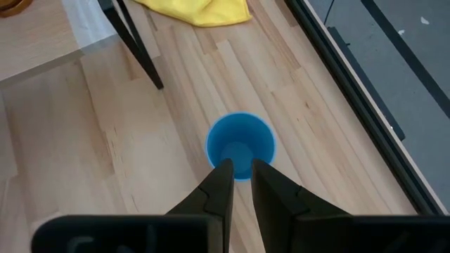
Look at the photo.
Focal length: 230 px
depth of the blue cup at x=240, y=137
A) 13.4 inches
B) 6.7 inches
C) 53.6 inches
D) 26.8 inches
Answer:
A) 13.4 inches
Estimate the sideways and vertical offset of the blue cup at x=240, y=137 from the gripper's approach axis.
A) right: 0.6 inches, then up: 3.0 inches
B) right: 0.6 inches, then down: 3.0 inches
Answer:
B) right: 0.6 inches, then down: 3.0 inches
